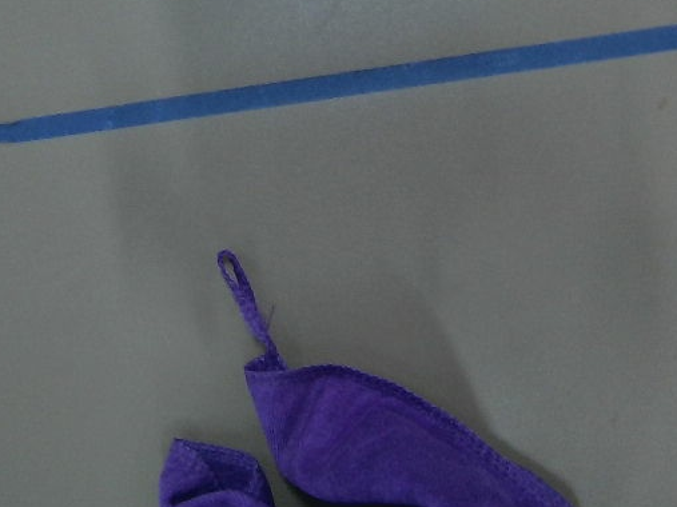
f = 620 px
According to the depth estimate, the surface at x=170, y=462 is 10.1in from the camera.
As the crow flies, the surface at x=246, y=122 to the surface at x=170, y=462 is 5.8in.
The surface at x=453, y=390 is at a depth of 10.3in.
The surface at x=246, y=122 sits 10.3in from the camera.
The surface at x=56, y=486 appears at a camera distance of 10.7in.
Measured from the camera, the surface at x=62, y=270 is 10.5in away.
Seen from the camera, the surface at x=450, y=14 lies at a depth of 10.1in.
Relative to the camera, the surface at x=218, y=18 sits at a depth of 10.2in.
